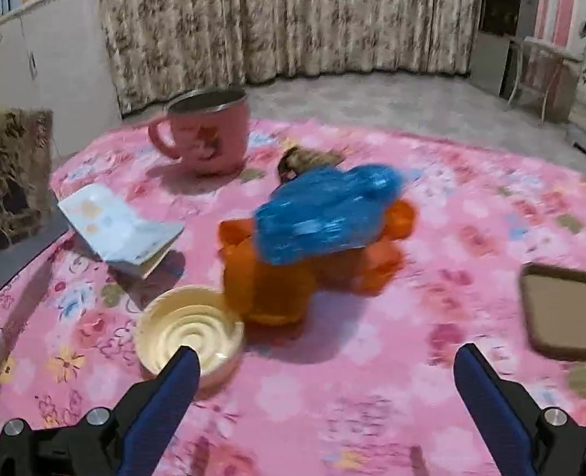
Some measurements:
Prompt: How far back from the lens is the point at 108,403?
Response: roughly 15 cm

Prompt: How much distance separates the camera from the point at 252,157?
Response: roughly 34 cm

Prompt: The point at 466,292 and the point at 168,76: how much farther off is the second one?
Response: roughly 174 cm

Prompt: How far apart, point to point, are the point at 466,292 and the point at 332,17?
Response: roughly 241 cm

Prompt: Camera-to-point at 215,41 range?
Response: roughly 187 cm

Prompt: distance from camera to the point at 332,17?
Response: roughly 200 cm

